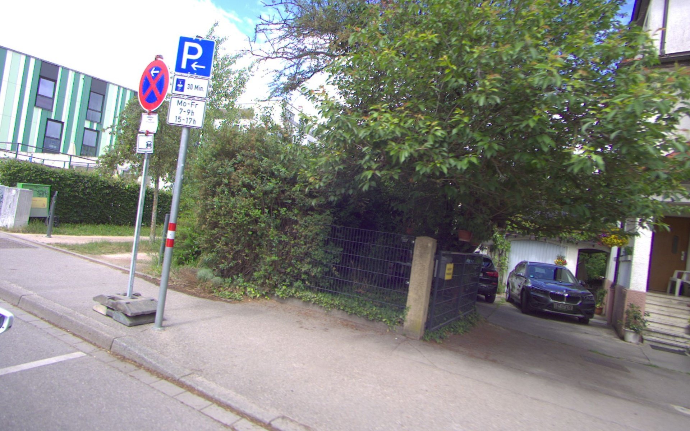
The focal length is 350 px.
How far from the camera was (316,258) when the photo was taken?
576cm

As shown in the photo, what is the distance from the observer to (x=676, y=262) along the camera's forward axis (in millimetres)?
10206

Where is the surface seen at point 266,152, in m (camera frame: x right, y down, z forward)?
(-1.35, -1.18, 5.97)

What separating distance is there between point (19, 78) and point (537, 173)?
1566 inches

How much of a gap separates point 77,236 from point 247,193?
27.1ft

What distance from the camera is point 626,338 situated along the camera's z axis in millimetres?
8264

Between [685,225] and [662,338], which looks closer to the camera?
[662,338]

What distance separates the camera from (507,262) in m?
16.2

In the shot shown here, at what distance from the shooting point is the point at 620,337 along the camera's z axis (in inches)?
345

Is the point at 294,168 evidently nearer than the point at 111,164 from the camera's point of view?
Yes

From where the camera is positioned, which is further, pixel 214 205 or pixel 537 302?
pixel 537 302

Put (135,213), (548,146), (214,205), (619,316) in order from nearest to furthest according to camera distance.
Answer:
(548,146) < (214,205) < (619,316) < (135,213)

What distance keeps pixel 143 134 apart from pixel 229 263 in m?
6.03

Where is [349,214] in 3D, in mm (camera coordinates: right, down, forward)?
(53, -206, 7040)

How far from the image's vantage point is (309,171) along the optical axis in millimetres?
6097

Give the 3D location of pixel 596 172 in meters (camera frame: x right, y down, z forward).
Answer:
(2.17, -0.44, 3.08)

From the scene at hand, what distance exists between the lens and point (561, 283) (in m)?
10.8

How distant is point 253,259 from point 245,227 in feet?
1.85

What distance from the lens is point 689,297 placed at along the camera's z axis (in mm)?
9394

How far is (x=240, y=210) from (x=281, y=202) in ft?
2.24

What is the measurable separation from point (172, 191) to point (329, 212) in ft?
39.3

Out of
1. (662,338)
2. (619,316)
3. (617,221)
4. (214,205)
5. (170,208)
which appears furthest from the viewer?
(170,208)

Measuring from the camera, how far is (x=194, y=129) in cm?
393
